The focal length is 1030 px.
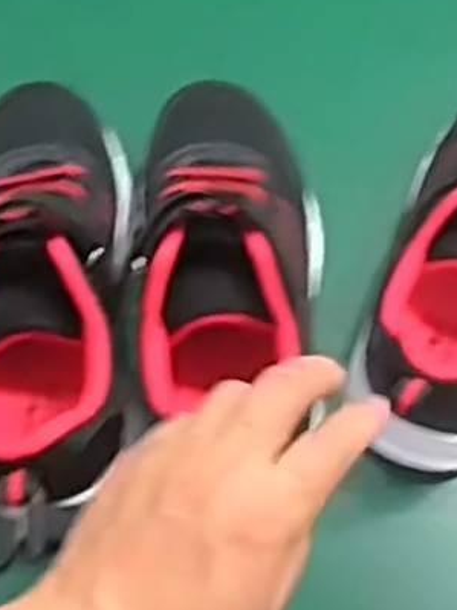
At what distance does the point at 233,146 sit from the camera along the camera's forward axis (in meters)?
0.527

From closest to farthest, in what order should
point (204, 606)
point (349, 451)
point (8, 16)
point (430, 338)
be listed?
1. point (204, 606)
2. point (349, 451)
3. point (430, 338)
4. point (8, 16)

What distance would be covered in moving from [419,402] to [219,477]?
0.131 metres

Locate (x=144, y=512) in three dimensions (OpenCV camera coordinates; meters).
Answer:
(-0.026, 0.064, 0.323)

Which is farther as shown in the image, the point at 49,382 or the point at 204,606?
the point at 49,382

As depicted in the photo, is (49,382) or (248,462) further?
(49,382)

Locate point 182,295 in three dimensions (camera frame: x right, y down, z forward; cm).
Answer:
(-2.0, -0.4, 46.5)

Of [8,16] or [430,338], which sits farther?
[8,16]

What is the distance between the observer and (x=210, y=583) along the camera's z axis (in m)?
0.305

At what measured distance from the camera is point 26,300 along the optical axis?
491 millimetres

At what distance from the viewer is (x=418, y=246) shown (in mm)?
471

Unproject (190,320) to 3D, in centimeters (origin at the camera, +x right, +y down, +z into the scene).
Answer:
(-1.7, 0.7, 46.6)

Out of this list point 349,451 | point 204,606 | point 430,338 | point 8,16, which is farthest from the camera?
point 8,16

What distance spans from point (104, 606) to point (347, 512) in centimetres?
19.6

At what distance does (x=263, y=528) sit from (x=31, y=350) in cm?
20.9

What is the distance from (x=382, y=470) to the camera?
1.592 feet

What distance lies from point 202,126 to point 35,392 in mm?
160

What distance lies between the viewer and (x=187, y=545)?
310 millimetres

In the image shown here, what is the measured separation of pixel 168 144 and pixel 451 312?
6.66 inches

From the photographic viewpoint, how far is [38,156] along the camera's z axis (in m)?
0.528

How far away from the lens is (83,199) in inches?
19.50

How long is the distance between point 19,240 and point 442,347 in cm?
20.8

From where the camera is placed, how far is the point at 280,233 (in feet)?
1.605
